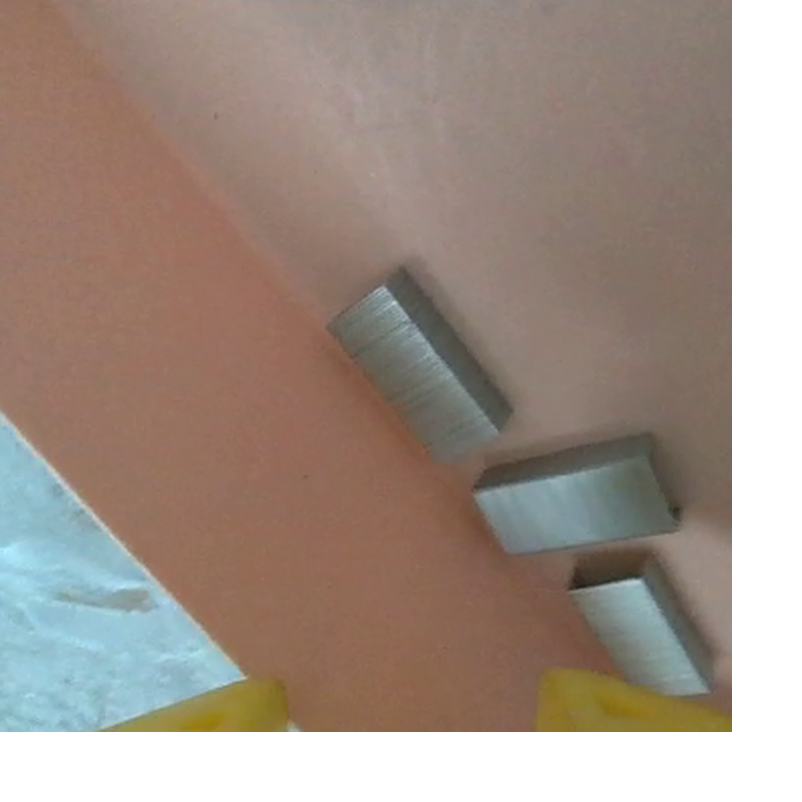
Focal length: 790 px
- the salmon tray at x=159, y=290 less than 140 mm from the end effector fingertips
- yep
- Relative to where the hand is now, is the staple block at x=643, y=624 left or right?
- right
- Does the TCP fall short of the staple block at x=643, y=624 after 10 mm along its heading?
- yep
